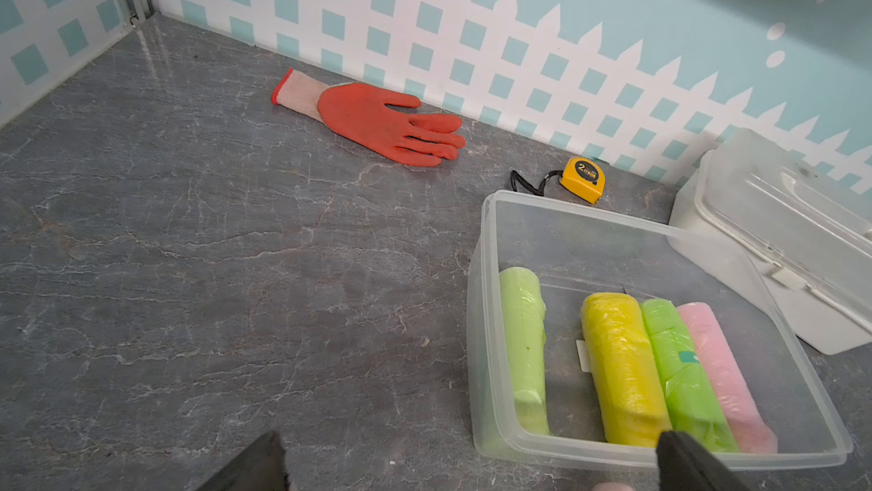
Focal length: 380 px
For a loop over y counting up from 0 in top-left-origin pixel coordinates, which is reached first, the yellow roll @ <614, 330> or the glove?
the glove
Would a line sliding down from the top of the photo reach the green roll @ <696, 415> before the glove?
no
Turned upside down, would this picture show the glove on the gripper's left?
no
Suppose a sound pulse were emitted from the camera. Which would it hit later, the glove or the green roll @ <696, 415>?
the glove
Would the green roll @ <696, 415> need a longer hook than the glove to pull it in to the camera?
no
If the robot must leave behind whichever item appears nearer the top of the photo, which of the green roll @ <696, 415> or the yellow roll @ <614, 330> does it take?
the green roll
